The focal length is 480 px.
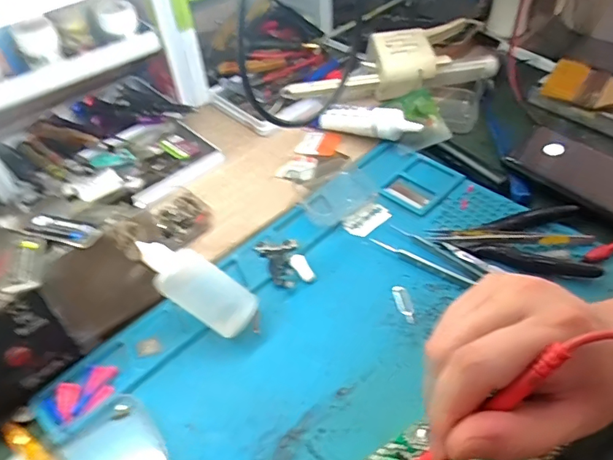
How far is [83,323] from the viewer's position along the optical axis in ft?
1.06

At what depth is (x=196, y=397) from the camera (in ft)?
1.01

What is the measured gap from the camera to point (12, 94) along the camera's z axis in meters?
0.41

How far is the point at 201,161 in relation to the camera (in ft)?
1.57

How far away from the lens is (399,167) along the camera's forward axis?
45.2cm

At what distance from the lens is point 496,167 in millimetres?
433

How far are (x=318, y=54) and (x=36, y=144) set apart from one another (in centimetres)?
33.7

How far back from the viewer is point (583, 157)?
42.7 cm

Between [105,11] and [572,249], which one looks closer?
[572,249]

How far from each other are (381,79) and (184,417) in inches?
15.39

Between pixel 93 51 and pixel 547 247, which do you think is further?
pixel 93 51

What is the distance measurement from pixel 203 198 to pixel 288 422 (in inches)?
8.82

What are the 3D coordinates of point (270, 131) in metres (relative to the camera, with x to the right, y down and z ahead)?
(-0.037, -0.103, 0.507)

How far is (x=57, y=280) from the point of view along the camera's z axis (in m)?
0.29

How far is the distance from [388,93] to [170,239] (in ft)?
0.94

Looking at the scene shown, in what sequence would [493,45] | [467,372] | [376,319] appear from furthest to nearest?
[493,45], [376,319], [467,372]

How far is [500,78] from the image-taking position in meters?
0.52

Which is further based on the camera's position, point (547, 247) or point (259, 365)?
point (547, 247)

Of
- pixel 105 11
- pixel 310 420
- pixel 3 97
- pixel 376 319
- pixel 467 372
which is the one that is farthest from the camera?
pixel 105 11

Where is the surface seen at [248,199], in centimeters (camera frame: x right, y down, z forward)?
(-5.3, -2.7, 44.5)

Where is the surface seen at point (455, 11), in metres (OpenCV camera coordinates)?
(0.198, -0.289, 0.645)

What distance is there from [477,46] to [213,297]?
0.46m

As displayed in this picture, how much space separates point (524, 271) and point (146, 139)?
15.58 inches
